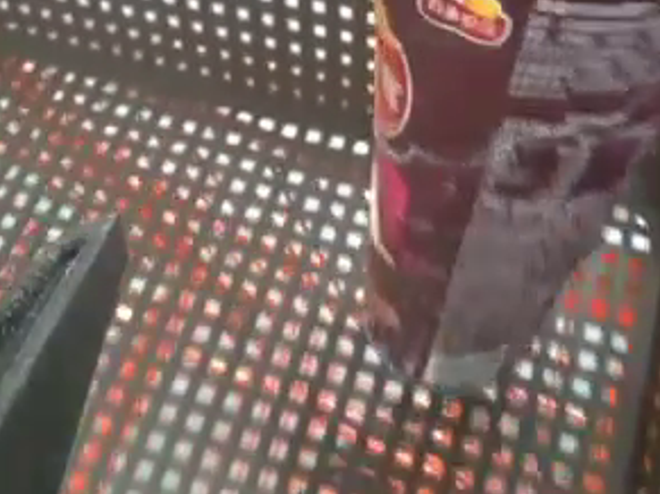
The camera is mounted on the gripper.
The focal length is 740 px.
From this vantage point, how far off is pixel (150, 152)? Pixel (150, 152) is at a depth of 33.2 cm.
Need depth of pixel (134, 409) from the camera. Measured from the camera, pixel (134, 409) is 28.6 cm away.
I'd like the distance from the camera to pixel (128, 388). The camera's distance to pixel (128, 388) comes out to 28.9 cm.
Pixel (128, 388) and pixel (266, 263): distance? The estimated distance from pixel (266, 263) to pixel (128, 388) is 7.3 cm.
Checking: how far is pixel (218, 186) from my camera right now? The picture puts pixel (218, 186) at a depth of 32.3 cm.
